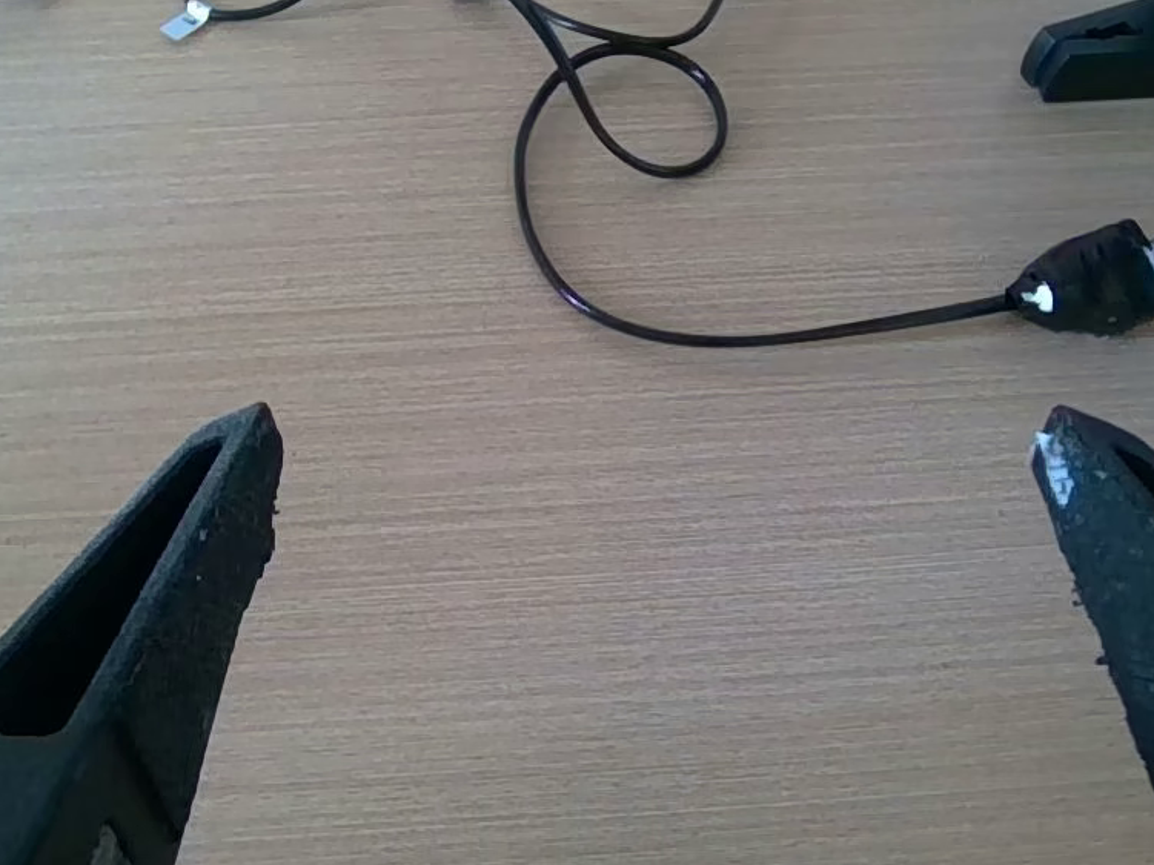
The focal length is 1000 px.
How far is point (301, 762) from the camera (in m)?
0.242
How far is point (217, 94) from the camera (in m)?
0.331
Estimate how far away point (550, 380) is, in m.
0.285
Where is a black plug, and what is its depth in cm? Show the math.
Pixel: (1093, 289)
Endpoints: (1078, 236), (1123, 332)
Size in the image = √((1123 - 1078)² + (332 - 236)²) = 106 px
Physical size ≈ 3.1 cm
Distance = focal length · physical size / size in the image = 1000 · 3.1 / 106 = 29.2 cm
